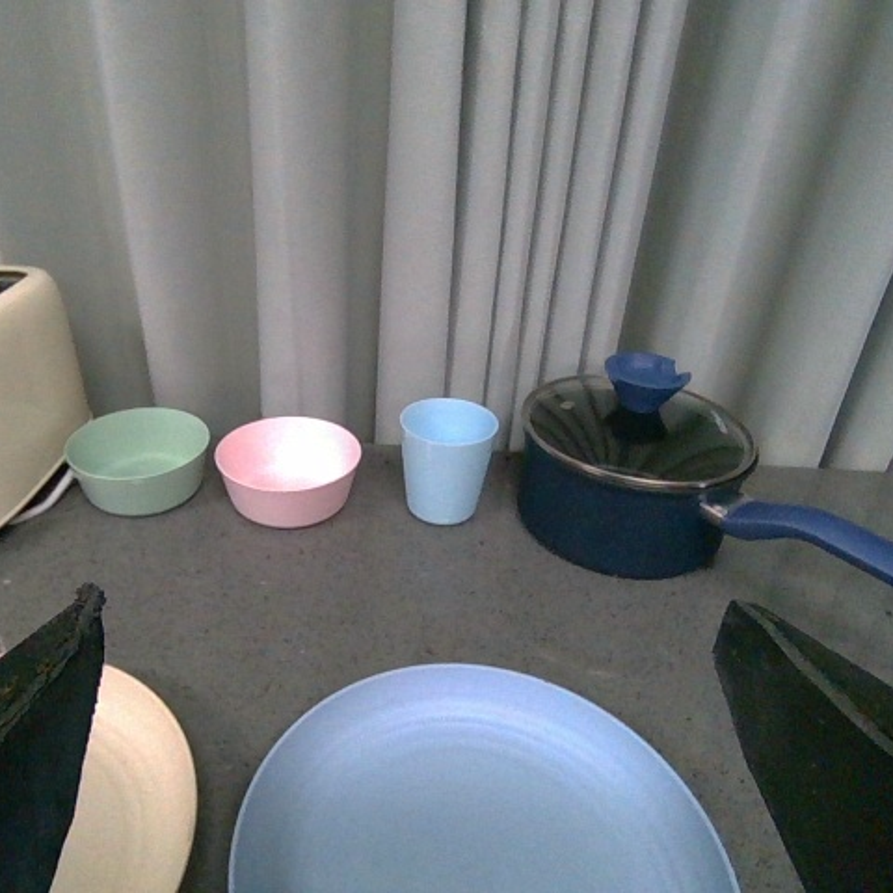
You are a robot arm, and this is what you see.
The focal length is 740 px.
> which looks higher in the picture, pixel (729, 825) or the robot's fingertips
The robot's fingertips are higher in the picture.
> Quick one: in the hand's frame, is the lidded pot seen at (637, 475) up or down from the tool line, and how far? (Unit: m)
Move 0.187m down.
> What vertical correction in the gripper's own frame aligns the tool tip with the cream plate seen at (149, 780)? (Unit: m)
Shift 0.256m down.
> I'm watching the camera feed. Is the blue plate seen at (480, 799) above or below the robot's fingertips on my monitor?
The blue plate seen at (480, 799) appears below the robot's fingertips in the picture.
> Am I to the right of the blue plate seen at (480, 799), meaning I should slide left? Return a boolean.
false
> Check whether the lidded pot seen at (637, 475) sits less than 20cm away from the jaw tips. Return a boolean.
false
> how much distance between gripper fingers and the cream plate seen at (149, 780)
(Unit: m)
The cream plate seen at (149, 780) is 0.321m away.
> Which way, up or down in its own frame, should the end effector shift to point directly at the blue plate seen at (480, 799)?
Shift down.
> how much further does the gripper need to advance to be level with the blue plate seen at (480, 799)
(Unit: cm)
Around 16.3cm forward.
